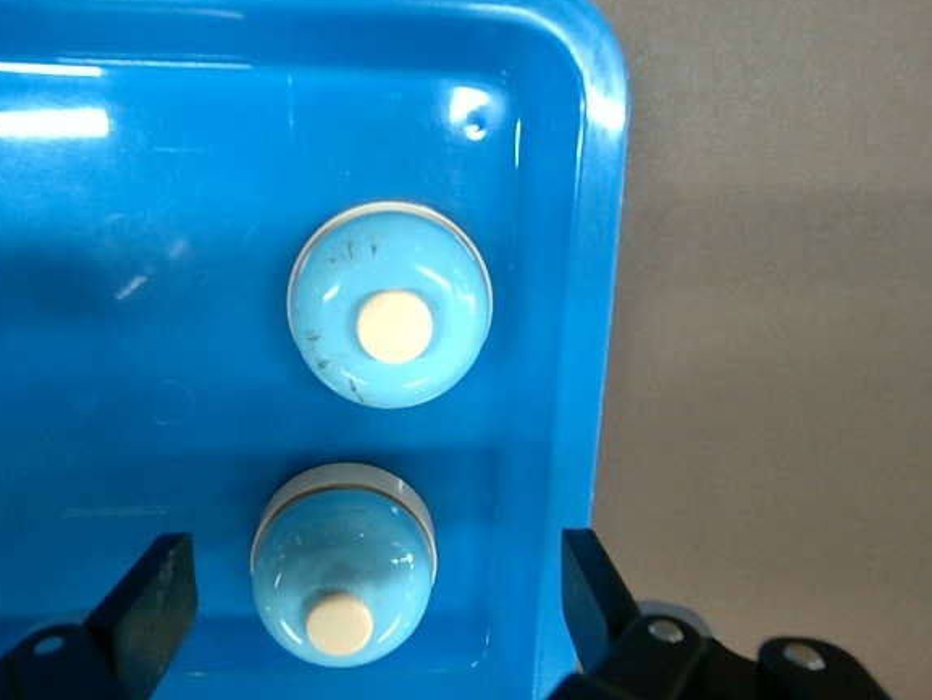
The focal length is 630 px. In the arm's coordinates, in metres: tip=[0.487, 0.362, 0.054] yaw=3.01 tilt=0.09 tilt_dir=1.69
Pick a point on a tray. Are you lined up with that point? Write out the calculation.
Tray: at (136, 122)
Where the gripper would land: (382, 454)
Offset right in the image ≈ -0.073 m
Offset up in the image ≈ 0.111 m
Image right, in the arm's axes = (cos(yaw), sin(yaw)) = (cos(3.01), sin(3.01)) = (-0.991, 0.131)
Image up, in the arm's axes = (-sin(yaw), cos(yaw)) = (-0.131, -0.991)
Move = offset right × image right + offset up × image up = -0.073 × (-0.991, 0.131) + 0.111 × (-0.131, -0.991) = (0.058, -0.120) m
New position = tip + move = (0.487, 0.362) + (0.058, -0.120) = (0.545, 0.242) m
Length of the move = √(0.058² + (-0.120)²) = 0.133 m
Lined up (within 0.02 m)? 0.133 ≥ 0.02, so no
